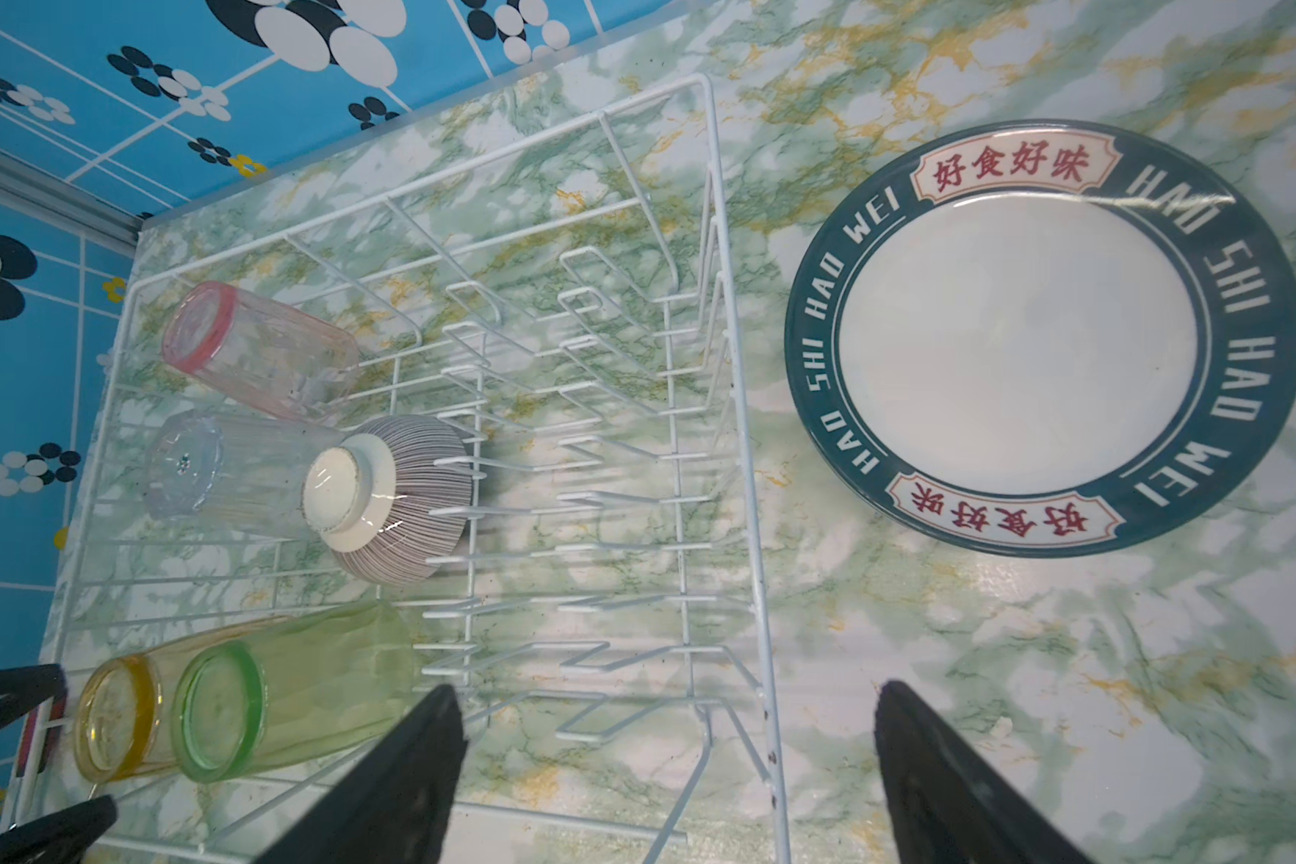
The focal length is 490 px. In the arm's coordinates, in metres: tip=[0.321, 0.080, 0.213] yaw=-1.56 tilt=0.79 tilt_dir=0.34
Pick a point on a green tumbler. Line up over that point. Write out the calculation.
Green tumbler: at (296, 690)
Spot straight below the gripper: (774, 619)
Gap right in the image ~ -0.247 m
Gap up in the image ~ -0.031 m
Image right, in the arm's axes = (cos(yaw), sin(yaw)) = (cos(-1.56), sin(-1.56)) = (0.011, -1.000)
Image up, in the arm's axes = (-sin(yaw), cos(yaw)) = (1.000, 0.011)
Move = gap right * image right + gap up * image up = -0.247 * (0.011, -1.000) + (-0.031) * (1.000, 0.011) = (-0.034, 0.247) m
Goal = tip + move = (0.321, 0.080) + (-0.034, 0.247) = (0.287, 0.327) m
Distance to move = sqrt((-0.034)**2 + 0.247**2) = 0.249 m
Lined up before moving (within 0.02 m)? 0.249 >= 0.02, so no
